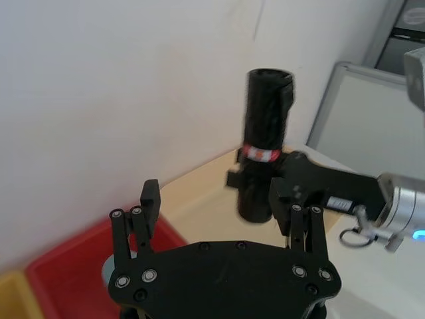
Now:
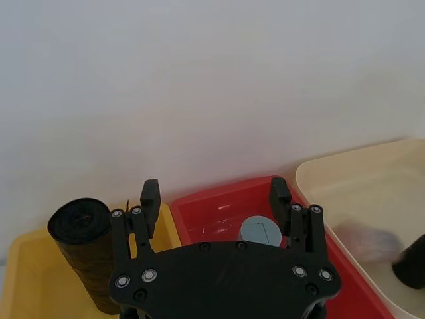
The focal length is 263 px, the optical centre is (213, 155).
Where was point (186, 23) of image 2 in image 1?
out of view
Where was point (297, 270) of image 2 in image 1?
on the gripper
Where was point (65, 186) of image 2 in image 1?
out of view
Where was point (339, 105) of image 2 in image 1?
[178, 133]
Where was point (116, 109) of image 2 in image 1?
out of view
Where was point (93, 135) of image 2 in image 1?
out of view
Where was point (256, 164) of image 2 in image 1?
[113, 203]
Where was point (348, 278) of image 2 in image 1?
hidden
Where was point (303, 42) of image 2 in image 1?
[120, 89]
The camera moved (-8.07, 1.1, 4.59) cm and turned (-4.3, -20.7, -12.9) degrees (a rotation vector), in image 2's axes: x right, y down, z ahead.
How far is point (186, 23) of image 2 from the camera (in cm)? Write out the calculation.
In image 1: out of view, so can't triangulate
Depth by eye ≈ 25.7 cm
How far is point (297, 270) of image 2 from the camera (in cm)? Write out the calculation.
In image 1: it moves with the camera, so can't triangulate
Depth by eye ≈ 10.3 cm
